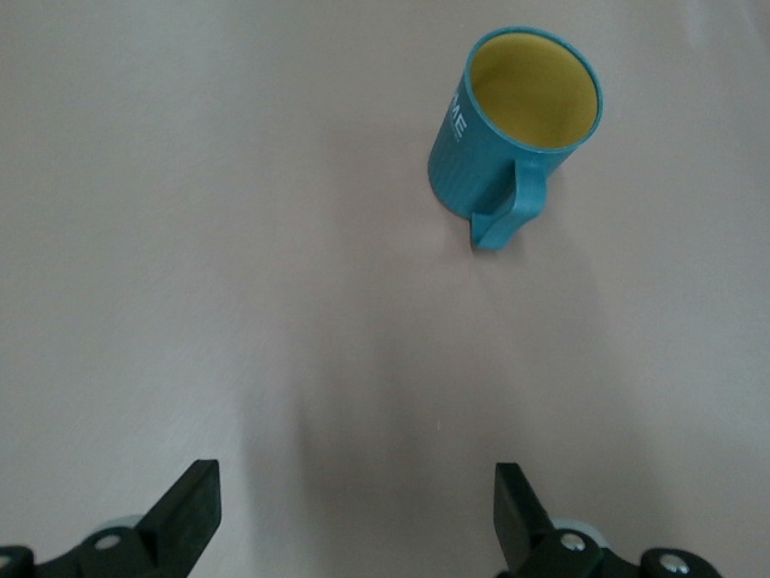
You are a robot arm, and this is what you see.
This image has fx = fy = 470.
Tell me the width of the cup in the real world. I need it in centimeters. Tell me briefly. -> It's about 6.9 centimetres across.
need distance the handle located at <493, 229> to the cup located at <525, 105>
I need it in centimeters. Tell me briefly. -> 9.4 centimetres
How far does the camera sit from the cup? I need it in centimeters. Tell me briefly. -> Depth: 30.7 centimetres.
